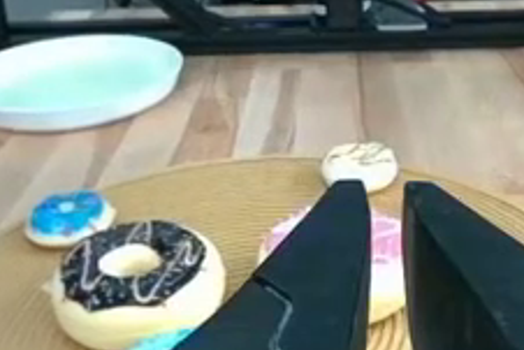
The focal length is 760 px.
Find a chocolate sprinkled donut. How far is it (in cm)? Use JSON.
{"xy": [100, 290], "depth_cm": 33.4}
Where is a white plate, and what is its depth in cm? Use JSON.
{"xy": [79, 82], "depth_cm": 67.4}
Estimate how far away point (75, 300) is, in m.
0.335
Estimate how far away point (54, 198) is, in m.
0.450
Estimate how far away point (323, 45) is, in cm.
75.6
